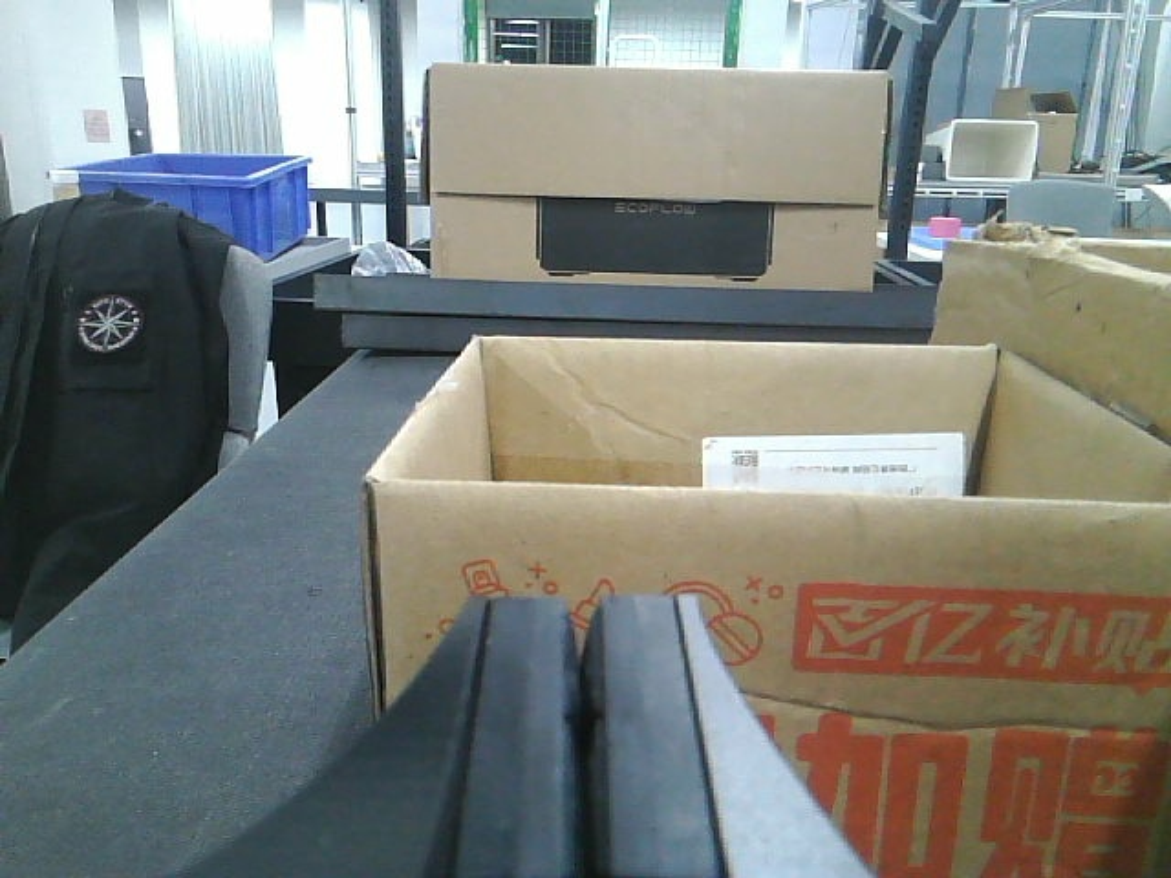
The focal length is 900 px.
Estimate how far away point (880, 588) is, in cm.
21.6
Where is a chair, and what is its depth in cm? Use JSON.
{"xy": [110, 386], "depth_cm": 103.1}
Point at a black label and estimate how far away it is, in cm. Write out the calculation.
Pixel: (655, 240)
Opposite edges: (538, 235), (770, 240)
Span in pixels = √((770 - 538)² + (240 - 235)²) = 232 px
Physical span ≈ 25.6 cm
Depth = focal length × physical span / span in pixels = 900 × 25.6 / 232 = 99.3 cm
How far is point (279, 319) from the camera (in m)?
1.331
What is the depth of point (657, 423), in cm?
36.5
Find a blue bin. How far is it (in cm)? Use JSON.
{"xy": [193, 192], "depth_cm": 141.1}
